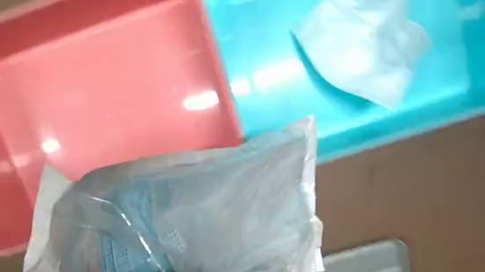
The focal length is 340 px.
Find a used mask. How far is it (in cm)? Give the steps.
Pixel: (362, 38)
Edge pixels: (311, 11), (415, 62)
Size in pixels = √((415 − 311)² + (62 − 11)²) = 116 px
True size ≈ 14.5 cm
Depth = focal length × true size / size in pixels = 340 × 14.5 / 116 = 42.5 cm
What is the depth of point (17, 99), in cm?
46.0
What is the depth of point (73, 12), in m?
0.390
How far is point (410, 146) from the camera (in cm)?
46.5
